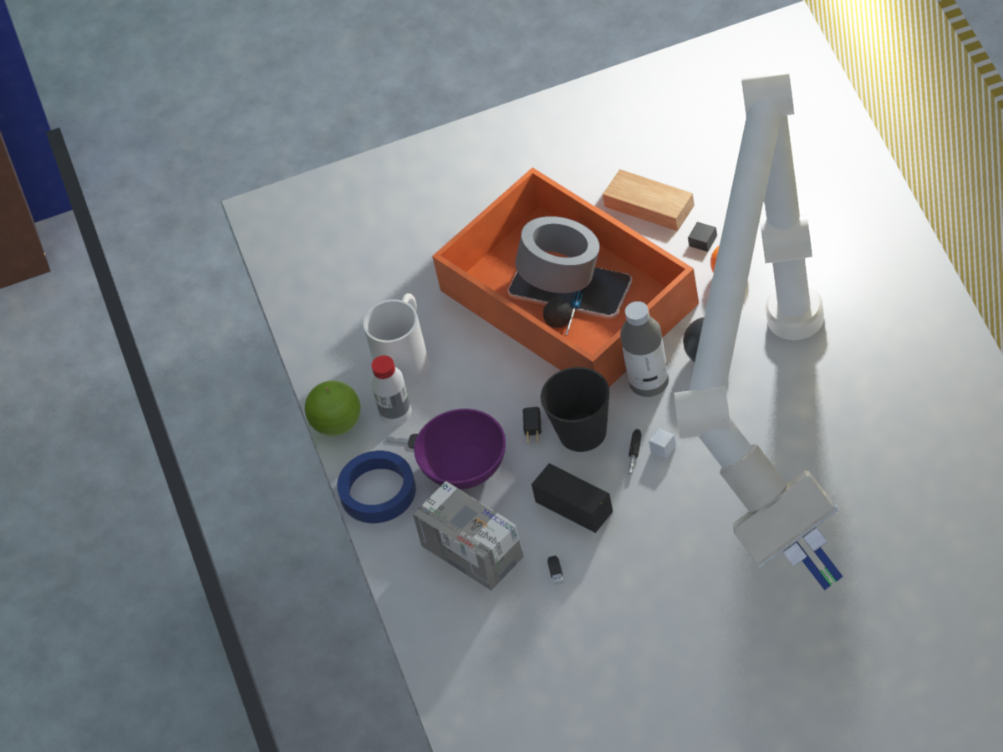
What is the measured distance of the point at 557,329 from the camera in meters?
4.824

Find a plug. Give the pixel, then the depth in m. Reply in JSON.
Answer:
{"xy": [634, 449], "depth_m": 4.669}

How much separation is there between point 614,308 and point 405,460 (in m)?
0.368

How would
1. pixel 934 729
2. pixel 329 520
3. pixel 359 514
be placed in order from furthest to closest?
pixel 329 520
pixel 359 514
pixel 934 729

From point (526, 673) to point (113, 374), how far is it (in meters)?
1.703

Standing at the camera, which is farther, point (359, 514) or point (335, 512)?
point (335, 512)

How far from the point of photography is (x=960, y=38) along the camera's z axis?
4.351 meters

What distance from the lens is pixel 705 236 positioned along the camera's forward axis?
4.867m

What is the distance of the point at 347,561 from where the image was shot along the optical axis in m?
5.695

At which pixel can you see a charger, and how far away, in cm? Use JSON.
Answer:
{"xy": [532, 422], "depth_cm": 471.5}

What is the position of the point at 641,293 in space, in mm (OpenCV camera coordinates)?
(190, -112, 4843)

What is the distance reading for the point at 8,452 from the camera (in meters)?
5.931

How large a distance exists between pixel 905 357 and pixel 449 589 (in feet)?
2.246

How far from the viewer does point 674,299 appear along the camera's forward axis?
4.768 meters

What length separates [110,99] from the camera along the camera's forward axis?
640.1cm

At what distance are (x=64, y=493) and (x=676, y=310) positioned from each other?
1.465m

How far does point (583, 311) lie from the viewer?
4829mm

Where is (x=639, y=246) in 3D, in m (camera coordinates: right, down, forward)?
(0.187, -0.175, 4.820)

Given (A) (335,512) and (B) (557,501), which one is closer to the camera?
(B) (557,501)
